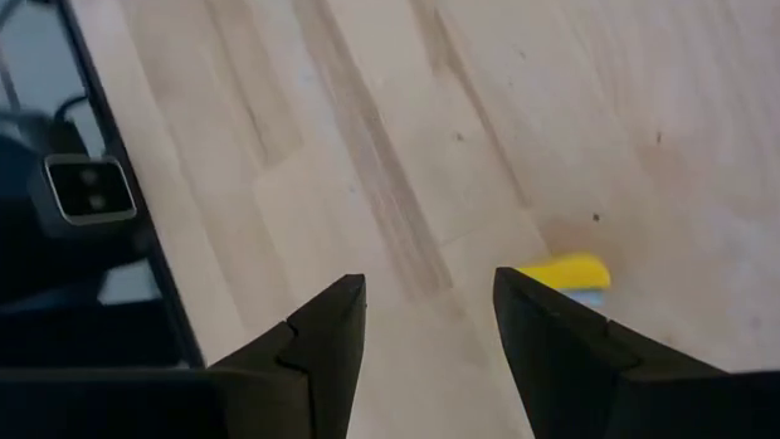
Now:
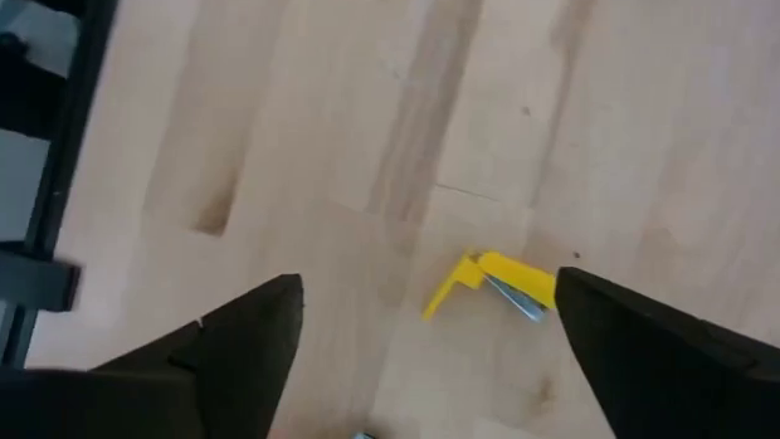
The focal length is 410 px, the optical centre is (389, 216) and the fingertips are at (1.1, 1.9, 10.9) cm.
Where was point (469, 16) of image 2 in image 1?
[366, 106]
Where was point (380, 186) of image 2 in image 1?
[403, 277]
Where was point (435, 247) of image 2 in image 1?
[476, 294]
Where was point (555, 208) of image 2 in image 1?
[546, 192]
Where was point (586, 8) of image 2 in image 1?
[438, 19]
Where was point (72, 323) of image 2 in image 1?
out of view
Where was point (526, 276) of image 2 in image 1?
[565, 270]
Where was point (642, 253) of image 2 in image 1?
[653, 172]
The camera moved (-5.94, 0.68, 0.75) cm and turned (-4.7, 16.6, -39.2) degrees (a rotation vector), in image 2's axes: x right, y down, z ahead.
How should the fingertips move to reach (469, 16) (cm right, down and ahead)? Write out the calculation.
In image 1: (366, 106)
Lens distortion: small
Without the rotation = (366, 106) rotated by (4.7, -16.6, 39.2) degrees = (342, 38)
Disparity in x = 342 - 469 = -127 px
Pixels from centre = 342 - 389 = -47 px
Depth = (focal length · move right - pixels from centre · move ahead) / disparity = (410 · (-5.94) - (-47) · 0.75) / (-127) = (-2435.4 - (-35.25)) / (-127) = -2400.15 / (-127) = 18.9 cm
Right of the camera = (x - centre x) · depth / focal length = (469 - 389) · 18.9 / 410 = 3.7 cm
Down from the camera = (y - centre y) · depth / focal length = (16 - 216) · 18.9 / 410 = -9.2 cm
From the fingertips = (right, down, depth) - fingertips = (3.7, -9.2, 18.9) - (1.1, 1.9, 10.9) = (2.6, -11.1, 8.0) cm
Between the fingers? no
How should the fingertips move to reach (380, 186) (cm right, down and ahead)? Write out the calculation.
In image 1: (403, 277)
Lens distortion: small
Without the rotation = (403, 277) rotated by (4.7, -16.6, 39.2) degrees = (259, 202)
Disparity in x = 259 - 380 = -121 px
Pixels from centre = 259 - 389 = -130 px
Depth = (focal length · move right - pixels from centre · move ahead) / disparity = (410 · (-5.94) - (-130) · 0.75) / (-121) = (-2435.4 - (-97.5)) / (-121) = -2337.9 / (-121) = 19.3 cm
Right of the camera = (x - centre x) · depth / focal length = (380 - 389) · 19.3 / 410 = -0.4 cm
Down from the camera = (y - centre y) · depth / focal length = (186 - 216) · 19.3 / 410 = -1.4 cm
From the fingertips = (right, down, depth) - fingertips = (-0.4, -1.4, 19.3) - (1.1, 1.9, 10.9) = (-1.5, -3.3, 8.4) cm
Between the fingers? no
